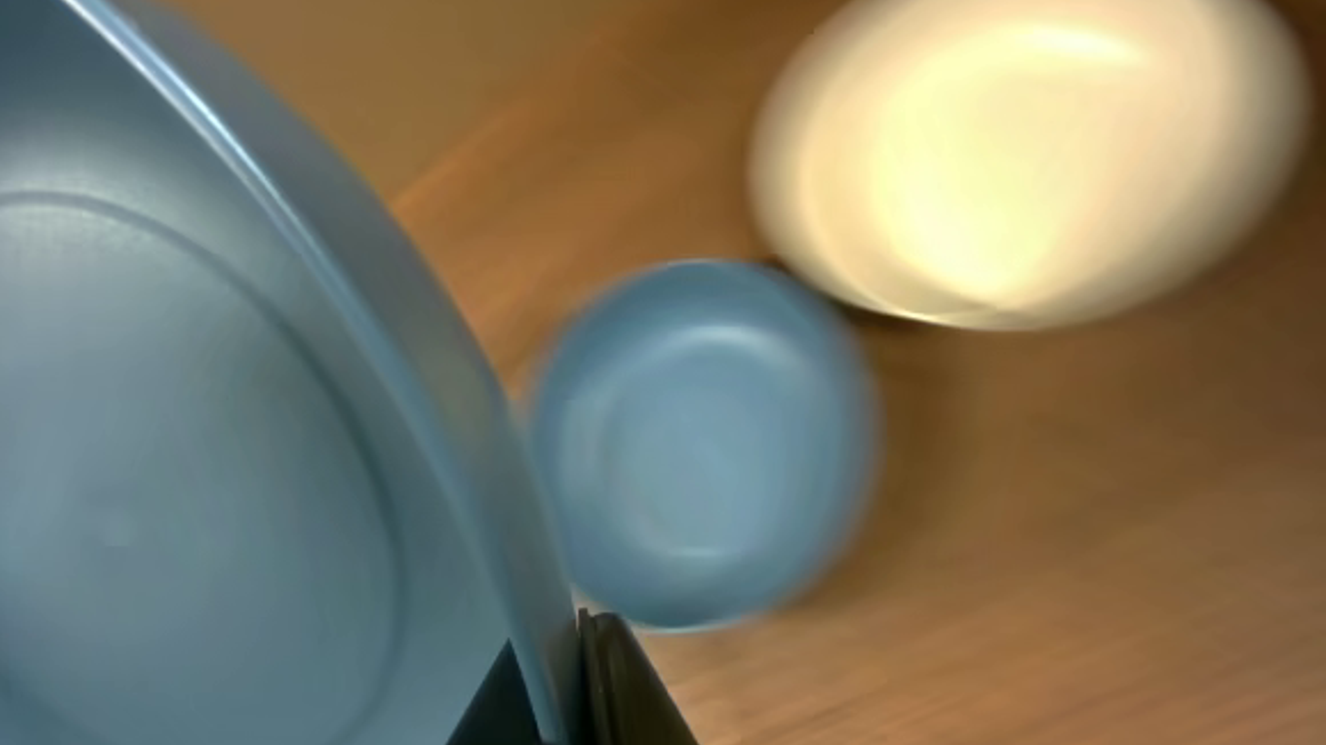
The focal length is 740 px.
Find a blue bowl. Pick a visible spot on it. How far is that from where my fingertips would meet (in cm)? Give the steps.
Where the fingertips would meet: at (586, 642), depth ~ 9.5 cm
Blue bowl: at (703, 430), depth ~ 43.0 cm
Forward = object depth - fingertip depth = 43.0 - 9.5 = 33.5 cm
Right of the fingertips ~ 6.7 cm
Down from the fingertips ~ 0.1 cm
Total distance = sqrt(forward**2 + right**2 + down**2) = sqrt(33.5**2 + 6.7**2 + 0.1**2) = 34.2 cm
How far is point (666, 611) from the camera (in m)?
0.406
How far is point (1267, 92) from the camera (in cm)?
33.3
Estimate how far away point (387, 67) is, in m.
0.576
